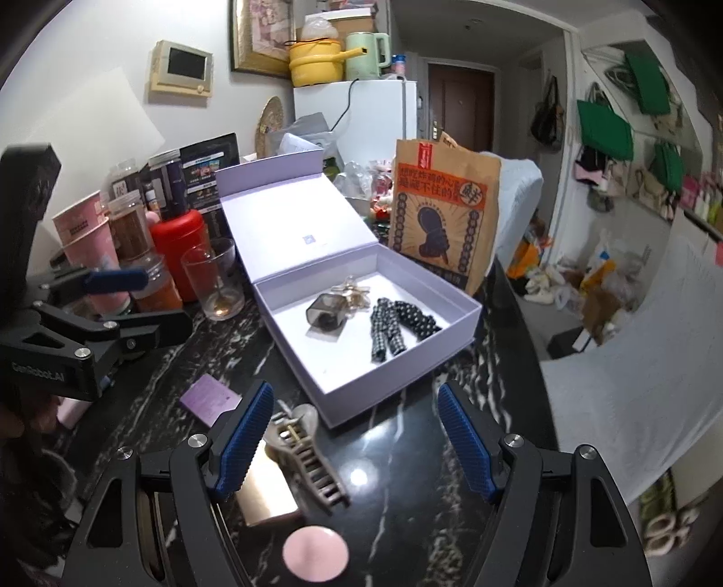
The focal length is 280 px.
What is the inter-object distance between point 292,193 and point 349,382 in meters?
0.39

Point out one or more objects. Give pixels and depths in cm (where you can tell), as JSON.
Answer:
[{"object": "smoky hair clip", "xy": [325, 314], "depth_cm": 36.1}, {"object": "purple card", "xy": [210, 398], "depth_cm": 27.1}, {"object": "pink round compact", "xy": [315, 553]}, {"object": "black-and-white bow", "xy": [393, 327], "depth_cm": 34.3}, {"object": "gold card", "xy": [266, 489], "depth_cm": 17.7}, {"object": "open lilac box", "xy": [469, 311], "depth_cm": 33.8}]

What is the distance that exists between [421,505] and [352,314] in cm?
27.0

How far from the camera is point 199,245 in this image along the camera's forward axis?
387 millimetres

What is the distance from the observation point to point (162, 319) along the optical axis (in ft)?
0.37

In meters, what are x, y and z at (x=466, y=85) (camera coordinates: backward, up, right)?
(-2.581, 2.952, 1.455)

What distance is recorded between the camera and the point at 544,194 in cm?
175.2

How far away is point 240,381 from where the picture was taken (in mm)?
312

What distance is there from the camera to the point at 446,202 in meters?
0.35

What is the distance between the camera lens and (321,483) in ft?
0.67

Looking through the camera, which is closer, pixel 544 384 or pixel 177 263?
pixel 544 384

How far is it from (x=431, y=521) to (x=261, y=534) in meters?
0.15

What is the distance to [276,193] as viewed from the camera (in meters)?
0.48

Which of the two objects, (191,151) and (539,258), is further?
(539,258)

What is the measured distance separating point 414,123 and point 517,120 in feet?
7.49

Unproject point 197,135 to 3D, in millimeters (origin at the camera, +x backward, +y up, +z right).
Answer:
(-578, 486, -447)

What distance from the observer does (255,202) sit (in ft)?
1.50

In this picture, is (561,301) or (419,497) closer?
(419,497)
